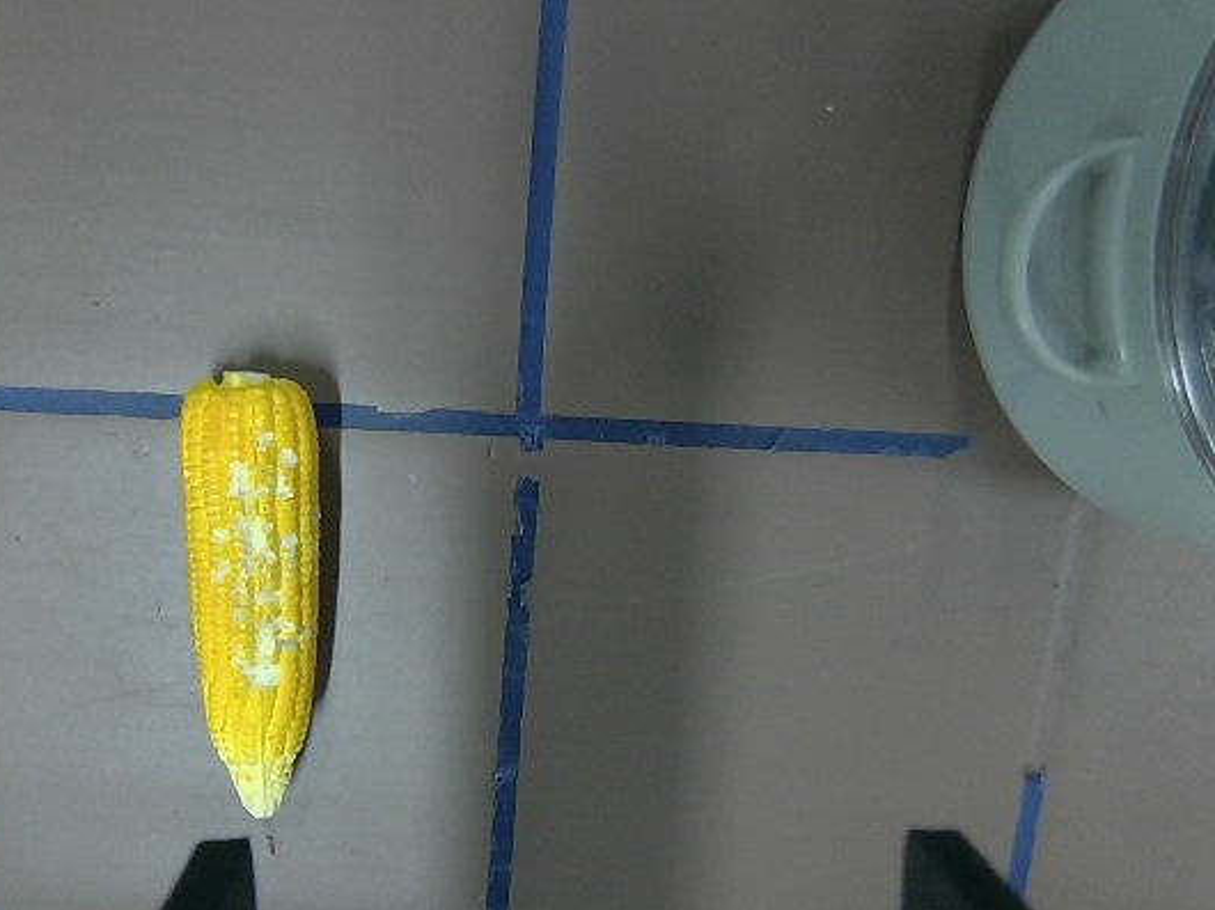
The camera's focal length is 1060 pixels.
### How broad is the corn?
I'd say 0.05 m.

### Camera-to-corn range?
Approximately 0.38 m.

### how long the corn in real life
It's about 0.18 m long.

